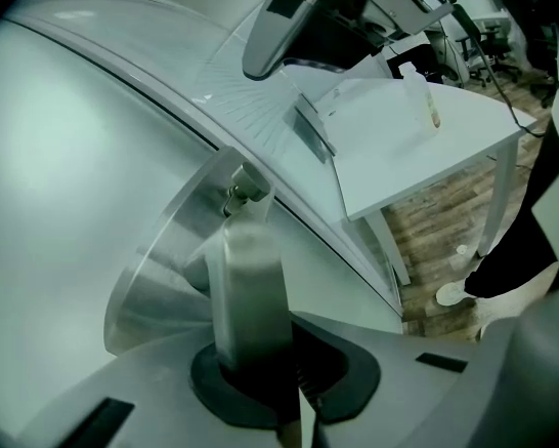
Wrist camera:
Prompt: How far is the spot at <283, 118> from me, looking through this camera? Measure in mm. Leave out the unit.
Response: 501

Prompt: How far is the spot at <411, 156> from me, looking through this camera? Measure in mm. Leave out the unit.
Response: 340

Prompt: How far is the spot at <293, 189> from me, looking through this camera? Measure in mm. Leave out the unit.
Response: 222

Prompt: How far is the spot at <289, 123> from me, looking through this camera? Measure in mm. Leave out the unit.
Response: 520

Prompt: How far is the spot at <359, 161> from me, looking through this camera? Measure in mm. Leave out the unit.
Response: 483

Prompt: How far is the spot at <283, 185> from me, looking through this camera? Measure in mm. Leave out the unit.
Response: 210

